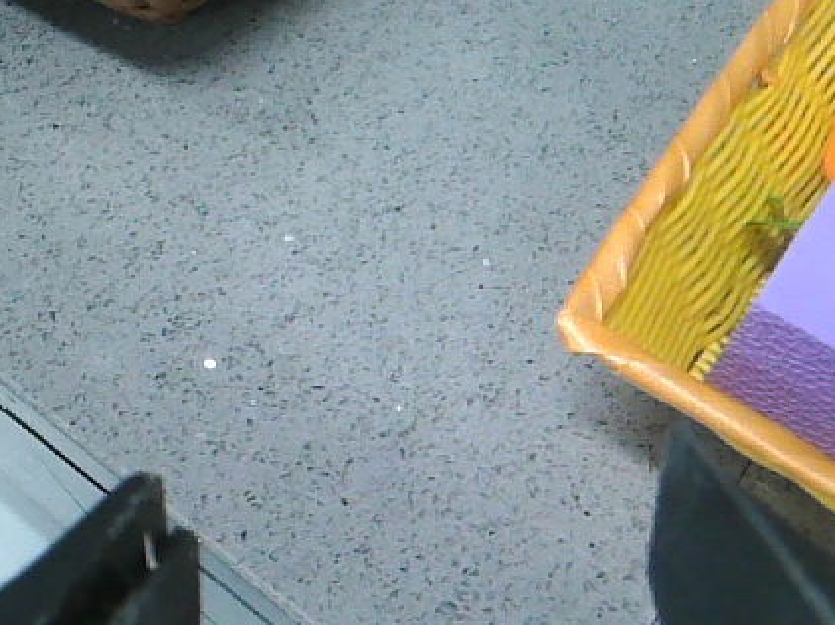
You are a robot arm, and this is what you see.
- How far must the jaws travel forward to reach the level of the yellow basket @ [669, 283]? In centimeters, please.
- 20.1 centimeters.
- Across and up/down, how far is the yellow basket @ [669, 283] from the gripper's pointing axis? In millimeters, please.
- Right: 85 millimeters, down: 46 millimeters.
